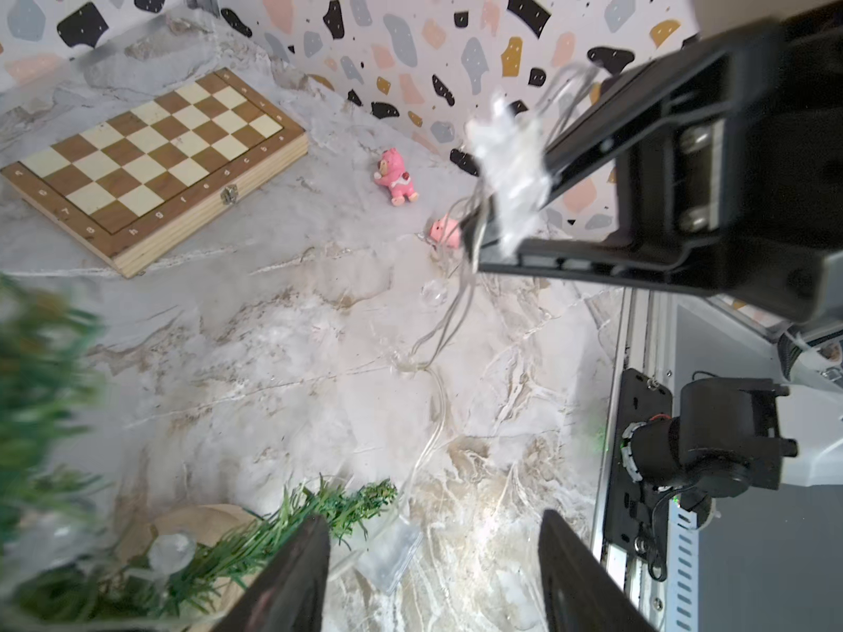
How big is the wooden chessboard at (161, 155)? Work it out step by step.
Actual span ≈ 23.7 cm
Edges: (61, 227), (254, 90)
Span in the image = √((254 − 61)² + (227 − 90)²) = 237 px
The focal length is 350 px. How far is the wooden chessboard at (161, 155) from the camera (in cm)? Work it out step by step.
Depth = focal length × actual span ÷ span in the image = 350 × 23.7 ÷ 237 = 35.0 cm
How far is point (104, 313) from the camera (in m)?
0.31
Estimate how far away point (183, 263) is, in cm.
34.3
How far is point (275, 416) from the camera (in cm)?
31.4
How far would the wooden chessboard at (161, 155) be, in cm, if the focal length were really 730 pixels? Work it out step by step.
Depth = focal length × actual span ÷ span in the image = 730 × 23.7 ÷ 237 = 73.0 cm
